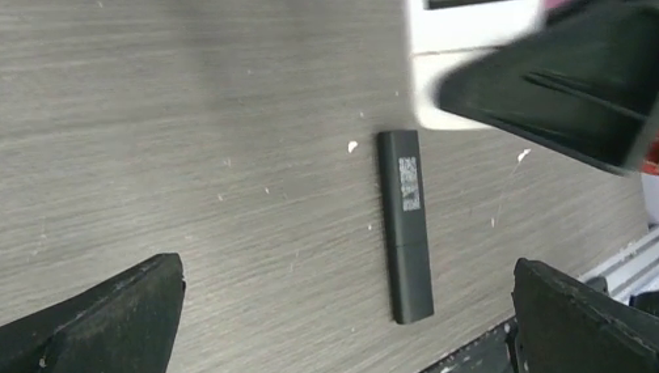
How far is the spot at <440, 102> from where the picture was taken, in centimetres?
22.6 centimetres
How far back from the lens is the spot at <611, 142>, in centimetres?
21.6 centimetres
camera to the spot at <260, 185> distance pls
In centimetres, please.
37.4 centimetres
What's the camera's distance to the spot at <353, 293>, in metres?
0.419 metres
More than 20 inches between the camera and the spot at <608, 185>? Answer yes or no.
Yes
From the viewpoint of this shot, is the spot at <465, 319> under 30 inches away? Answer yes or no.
Yes
